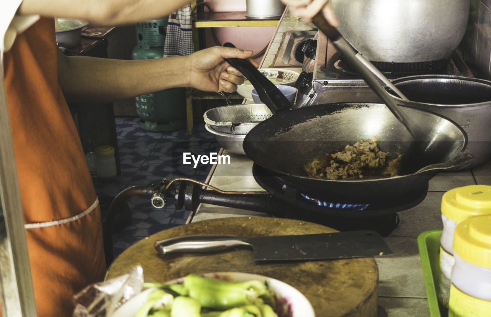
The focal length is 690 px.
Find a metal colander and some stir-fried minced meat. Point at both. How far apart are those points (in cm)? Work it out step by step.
Metal colander: pixel (236, 117), depth ≈ 145.1 cm
Stir-fried minced meat: pixel (352, 162), depth ≈ 109.6 cm
Gap in the image plane ≈ 20.9 cm
Depth gap = 145.1 − 109.6 = 35.5 cm
Total distance = √(gap in the image plane² + depth gap²) = √(20.9² + 35.5²) = 41.2 cm
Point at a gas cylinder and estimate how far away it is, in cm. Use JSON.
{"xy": [161, 101], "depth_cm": 339.4}
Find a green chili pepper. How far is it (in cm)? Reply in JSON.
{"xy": [224, 292], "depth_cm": 74.1}
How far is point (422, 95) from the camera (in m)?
1.290
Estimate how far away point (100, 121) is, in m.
2.713
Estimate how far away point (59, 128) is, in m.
1.039
